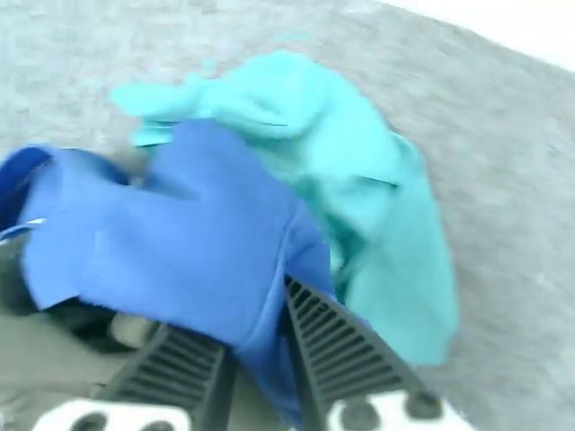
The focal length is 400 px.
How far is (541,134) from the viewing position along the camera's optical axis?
0.28 meters

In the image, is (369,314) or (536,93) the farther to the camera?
(536,93)

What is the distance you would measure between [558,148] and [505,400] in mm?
171

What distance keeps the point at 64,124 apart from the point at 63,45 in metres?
0.06

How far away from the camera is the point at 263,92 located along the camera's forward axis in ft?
0.80

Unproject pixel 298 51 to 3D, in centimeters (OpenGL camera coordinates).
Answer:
(0.9, 11.9, -29.1)

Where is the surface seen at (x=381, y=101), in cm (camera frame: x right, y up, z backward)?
(6.7, 8.1, -28.5)

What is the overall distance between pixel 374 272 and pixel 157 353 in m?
0.15

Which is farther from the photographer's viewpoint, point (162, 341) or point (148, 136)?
point (148, 136)

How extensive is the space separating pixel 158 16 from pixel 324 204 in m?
0.19

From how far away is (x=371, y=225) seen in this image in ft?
0.72

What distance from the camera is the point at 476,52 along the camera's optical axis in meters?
0.30

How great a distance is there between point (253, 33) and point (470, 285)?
0.23 m

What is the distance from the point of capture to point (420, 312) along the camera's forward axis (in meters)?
0.22

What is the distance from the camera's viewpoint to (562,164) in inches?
10.96

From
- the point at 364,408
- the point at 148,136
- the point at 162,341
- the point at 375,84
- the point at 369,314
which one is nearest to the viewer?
the point at 364,408

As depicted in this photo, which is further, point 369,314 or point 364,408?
point 369,314

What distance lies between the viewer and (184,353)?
9.4cm

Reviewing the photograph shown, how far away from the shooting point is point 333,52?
0.29 m

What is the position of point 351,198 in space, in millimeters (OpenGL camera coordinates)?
(35, 10, -219)

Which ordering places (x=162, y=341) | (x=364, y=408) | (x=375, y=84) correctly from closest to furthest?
(x=364, y=408) → (x=162, y=341) → (x=375, y=84)

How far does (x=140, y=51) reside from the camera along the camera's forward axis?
0.29 meters

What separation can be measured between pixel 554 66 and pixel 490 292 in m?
0.17
